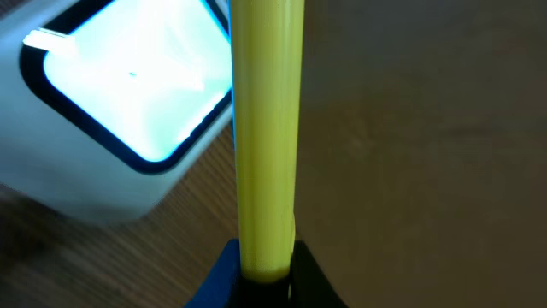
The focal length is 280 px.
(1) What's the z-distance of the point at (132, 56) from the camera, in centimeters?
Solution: approximately 11.9 cm
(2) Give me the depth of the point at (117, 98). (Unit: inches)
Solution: approximately 4.7 in
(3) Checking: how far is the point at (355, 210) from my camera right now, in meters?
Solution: approximately 0.279 m
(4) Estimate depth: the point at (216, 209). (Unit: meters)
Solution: approximately 0.246 m
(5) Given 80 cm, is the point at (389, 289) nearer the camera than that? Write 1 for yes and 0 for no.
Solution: 1
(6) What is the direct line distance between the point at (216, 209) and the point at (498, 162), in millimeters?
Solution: approximately 216 mm
